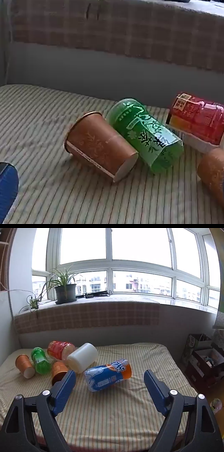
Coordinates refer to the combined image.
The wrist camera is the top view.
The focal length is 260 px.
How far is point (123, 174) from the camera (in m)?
0.332
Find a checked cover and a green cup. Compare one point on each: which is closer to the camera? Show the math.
Checked cover: pixel (159, 35), depth ≈ 55.1 cm
Green cup: pixel (147, 138), depth ≈ 34.5 cm
Comparison: 34.5 < 55.1
Closer to the camera: green cup
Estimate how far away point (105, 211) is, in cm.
29.0
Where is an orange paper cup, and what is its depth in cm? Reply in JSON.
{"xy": [100, 149], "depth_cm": 31.6}
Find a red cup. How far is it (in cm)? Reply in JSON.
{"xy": [201, 117], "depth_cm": 37.0}
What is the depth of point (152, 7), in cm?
52.6
